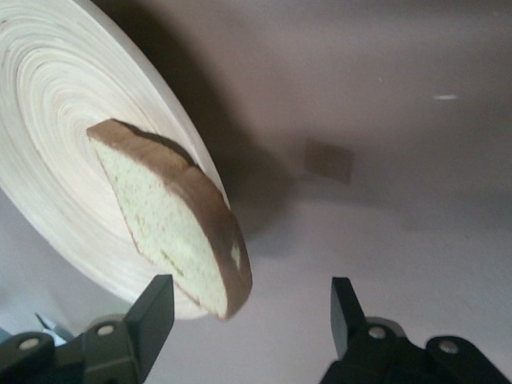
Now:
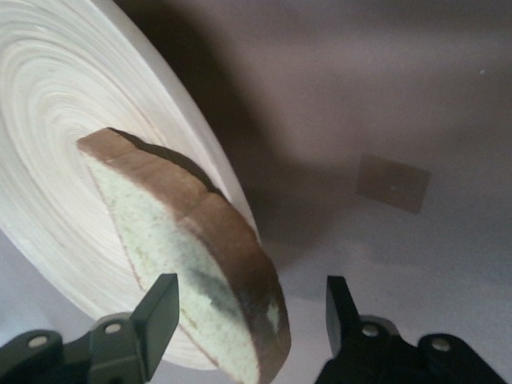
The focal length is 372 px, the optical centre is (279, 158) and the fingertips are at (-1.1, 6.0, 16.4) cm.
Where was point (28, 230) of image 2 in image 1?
[40, 207]
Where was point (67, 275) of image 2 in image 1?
[74, 246]
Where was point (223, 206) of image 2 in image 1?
[199, 176]
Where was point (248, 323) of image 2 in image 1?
[217, 259]
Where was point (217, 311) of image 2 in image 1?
[196, 255]
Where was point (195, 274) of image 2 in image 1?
[180, 228]
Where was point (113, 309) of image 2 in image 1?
[114, 275]
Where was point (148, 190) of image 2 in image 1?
[144, 164]
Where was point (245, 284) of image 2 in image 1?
[214, 231]
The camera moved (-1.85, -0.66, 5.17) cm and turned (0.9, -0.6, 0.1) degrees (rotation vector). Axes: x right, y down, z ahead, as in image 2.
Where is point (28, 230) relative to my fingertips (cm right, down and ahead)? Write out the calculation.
In image 1: (40, 207)
Lens distortion: small
Corrected for the turn = (40, 207) rotated by (-0.9, 0.6, -0.1) degrees = (45, 213)
Shift in x = 45 - 28 = 17 px
Pixels from centre = 45 - 279 = -234 px
Depth = (focal length × move right - pixels from centre × move ahead) / shift = (372 × (-1.85) - (-234) × 5.17) / 17 = (-688.2 - (-1209.78)) / 17 = 521.58 / 17 = 30.7 cm
Right of the camera ≈ -21.0 cm
Down from the camera ≈ 6.0 cm
From the fingertips = (right, down, depth) - fingertips = (-21.0, 6.0, 30.7) - (-1.1, 6.0, 16.4) = (-19.9, 0.0, 14.3) cm
If I closed now, would that point be between the fingertips? no
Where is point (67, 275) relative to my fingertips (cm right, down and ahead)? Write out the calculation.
In image 1: (74, 246)
Lens distortion: small
Corrected for the turn = (74, 246) rotated by (-0.9, 0.6, -0.1) degrees = (78, 252)
Shift in y = 252 - 275 = -23 px
Pixels from centre = 252 - 158 = 94 px
Depth = (focal length × move down - pixels from centre × move ahead) / shift = (372 × (-0.66) - 94 × 5.17) / (-23) = (-245.52 - 485.98) / (-23) = -731.5 / (-23) = 31.8 cm
Right of the camera ≈ -18.3 cm
Down from the camera ≈ 10.1 cm
From the fingertips = (right, down, depth) - fingertips = (-18.3, 10.1, 31.8) - (-1.1, 6.0, 16.4) = (-17.2, 4.1, 15.4) cm
If I closed now, would that point be between the fingertips? no
